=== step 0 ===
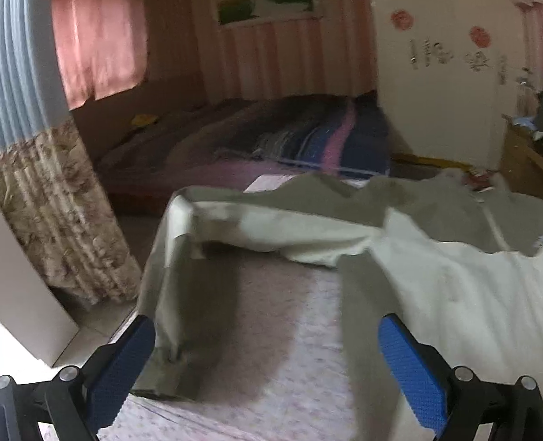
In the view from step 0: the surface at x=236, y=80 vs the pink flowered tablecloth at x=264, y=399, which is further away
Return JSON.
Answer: {"result": "surface at x=236, y=80"}
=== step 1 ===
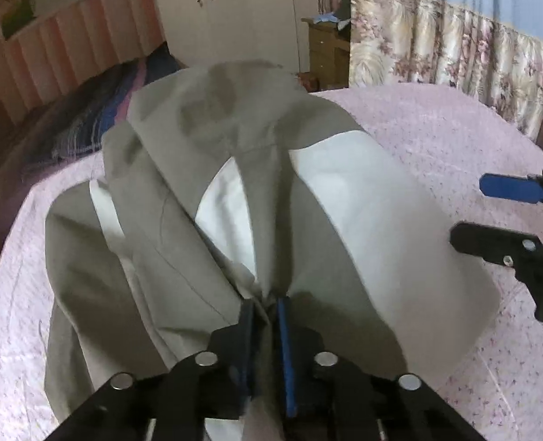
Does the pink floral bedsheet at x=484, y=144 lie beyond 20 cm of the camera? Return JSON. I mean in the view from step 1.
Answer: {"result": true}
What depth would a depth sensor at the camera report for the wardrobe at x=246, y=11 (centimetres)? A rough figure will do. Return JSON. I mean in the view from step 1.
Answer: {"result_cm": 190}
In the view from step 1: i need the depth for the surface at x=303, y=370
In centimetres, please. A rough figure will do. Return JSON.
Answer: {"result_cm": 7}
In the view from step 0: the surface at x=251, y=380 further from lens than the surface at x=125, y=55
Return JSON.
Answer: {"result": false}
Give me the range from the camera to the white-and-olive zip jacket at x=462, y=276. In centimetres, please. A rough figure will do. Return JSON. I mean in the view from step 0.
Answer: {"result_cm": 25}
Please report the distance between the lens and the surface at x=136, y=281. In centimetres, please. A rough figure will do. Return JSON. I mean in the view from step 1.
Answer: {"result_cm": 15}
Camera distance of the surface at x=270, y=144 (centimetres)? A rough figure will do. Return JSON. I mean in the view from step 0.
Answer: {"result_cm": 145}
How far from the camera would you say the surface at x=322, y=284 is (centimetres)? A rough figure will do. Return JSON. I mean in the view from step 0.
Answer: {"result_cm": 31}
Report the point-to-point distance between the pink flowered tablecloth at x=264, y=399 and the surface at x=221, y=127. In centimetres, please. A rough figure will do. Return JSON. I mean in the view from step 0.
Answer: {"result_cm": 199}
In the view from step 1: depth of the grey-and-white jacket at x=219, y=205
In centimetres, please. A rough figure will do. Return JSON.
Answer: {"result_cm": 14}
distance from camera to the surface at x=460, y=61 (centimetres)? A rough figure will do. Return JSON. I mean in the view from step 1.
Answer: {"result_cm": 50}
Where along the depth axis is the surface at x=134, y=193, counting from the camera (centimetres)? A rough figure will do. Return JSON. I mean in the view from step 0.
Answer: {"result_cm": 190}
